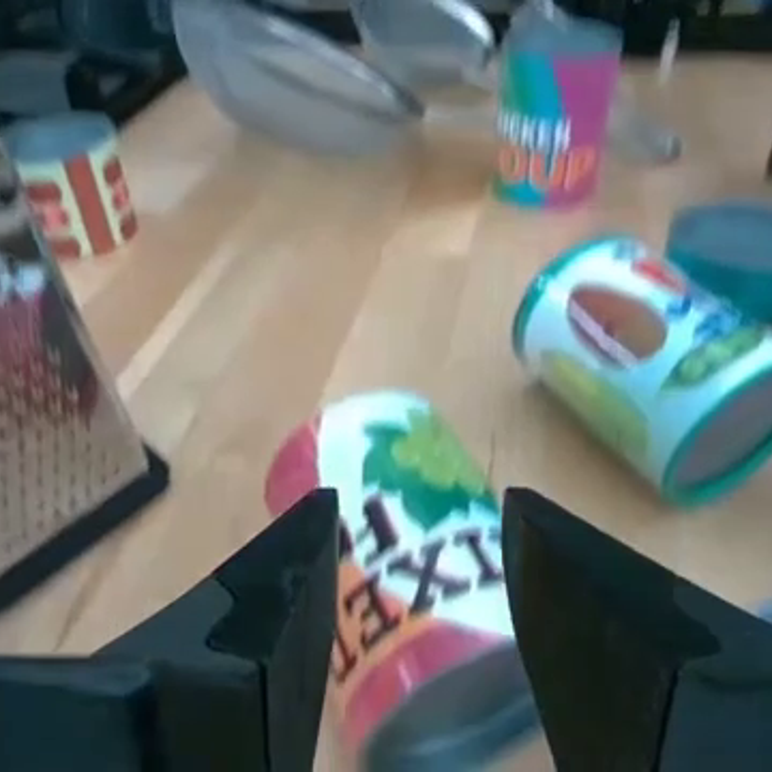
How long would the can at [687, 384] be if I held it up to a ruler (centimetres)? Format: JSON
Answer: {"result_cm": 10.2}
